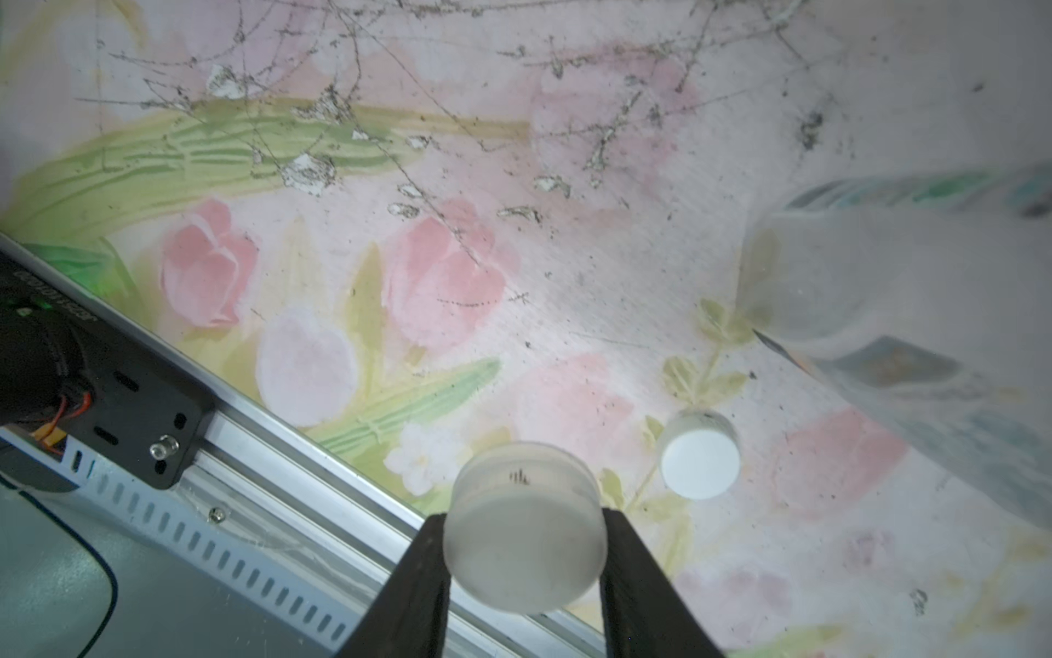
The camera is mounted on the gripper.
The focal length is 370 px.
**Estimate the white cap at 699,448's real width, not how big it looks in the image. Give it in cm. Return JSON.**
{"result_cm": 3.9}

